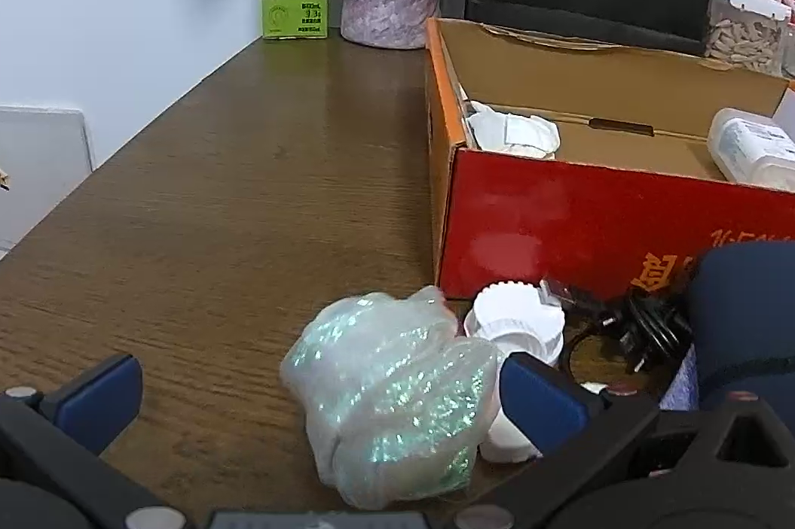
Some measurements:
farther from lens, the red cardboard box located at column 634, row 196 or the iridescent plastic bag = The red cardboard box.
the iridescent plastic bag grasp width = 0.056 metres.
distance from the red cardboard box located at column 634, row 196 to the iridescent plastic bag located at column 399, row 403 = 0.129 metres.
